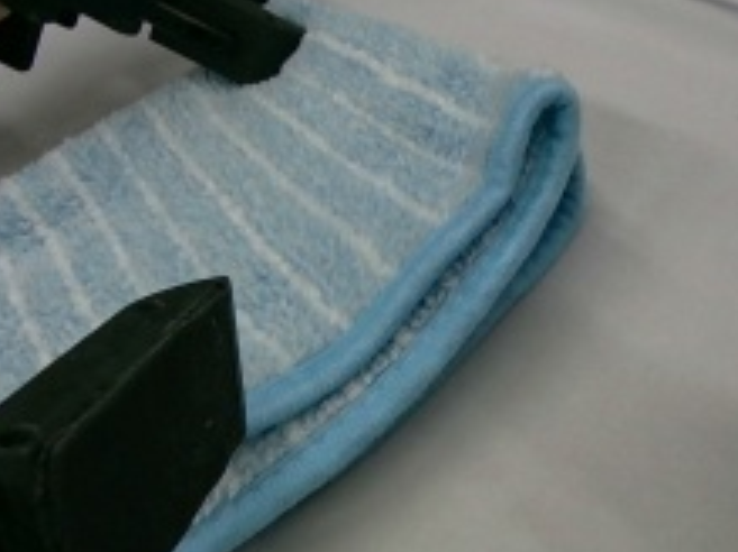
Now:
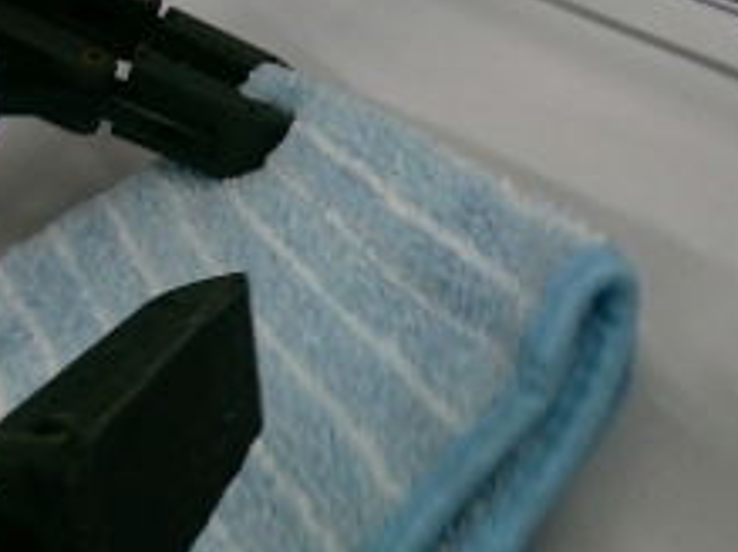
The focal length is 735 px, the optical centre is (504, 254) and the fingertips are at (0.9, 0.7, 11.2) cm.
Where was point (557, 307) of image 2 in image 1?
[514, 117]
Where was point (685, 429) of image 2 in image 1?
[629, 248]
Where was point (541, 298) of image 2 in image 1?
[502, 118]
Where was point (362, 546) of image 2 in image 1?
[360, 312]
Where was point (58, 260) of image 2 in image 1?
[106, 145]
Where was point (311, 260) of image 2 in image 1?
[320, 130]
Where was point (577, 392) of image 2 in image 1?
[532, 194]
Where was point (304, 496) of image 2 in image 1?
[314, 288]
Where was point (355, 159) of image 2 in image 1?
[358, 50]
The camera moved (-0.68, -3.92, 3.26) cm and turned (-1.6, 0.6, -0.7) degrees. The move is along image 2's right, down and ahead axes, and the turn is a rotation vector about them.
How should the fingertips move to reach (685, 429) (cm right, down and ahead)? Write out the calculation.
In image 1: (629, 248)
Lens distortion: small
With the camera's turn undone = (629, 248) rotated by (1.6, -0.6, 0.7) degrees = (621, 229)
Disparity in y = 229 − 429 = -200 px
Pixels from centre = 229 − 254 = -25 px
Depth = (focal length × move down − pixels from centre × move ahead) ÷ disparity = (735 × (-3.92) − (-25) × 3.26) ÷ (-200) = (-2881.2 − (-81.5)) ÷ (-200) = -2799.7 ÷ (-200) = 14.0 cm
Right of the camera = (x − centre x) × depth ÷ focal length = (685 − 504) × 14.0 ÷ 735 = 3.4 cm
Down from the camera = (y − centre y) × depth ÷ focal length = (429 − 254) × 14.0 ÷ 735 = 3.3 cm
Offset = (right, down, depth) − fingertips = (3.4, 3.3, 14.0) − (0.9, 0.7, 11.2) = (2.5, 2.6, 2.8) cm
Between the fingers? no
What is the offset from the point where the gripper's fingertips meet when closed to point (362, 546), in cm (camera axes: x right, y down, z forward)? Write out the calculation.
In image 1: (360, 312)
Lens distortion: small
With the camera's turn undone = (360, 312) rotated by (1.6, -0.6, 0.7) degrees = (352, 290)
Disparity in y = 290 − 546 = -256 px
Pixels from centre = 290 − 254 = 36 px
Depth = (focal length × move down − pixels from centre × move ahead) ÷ disparity = (735 × (-3.92) − 36 × 3.26) ÷ (-256) = (-2881.2 − 117.36) ÷ (-256) = -2998.56 ÷ (-256) = 11.7 cm
Right of the camera = (x − centre x) × depth ÷ focal length = (362 − 504) × 11.7 ÷ 735 = -2.3 cm
Down from the camera = (y − centre y) × depth ÷ focal length = (546 − 254) × 11.7 ÷ 735 = 4.6 cm
Offset = (right, down, depth) − fingertips = (-2.3, 4.6, 11.7) − (0.9, 0.7, 11.2) = (-3.2, 3.9, 0.5) cm
Between the fingers? no
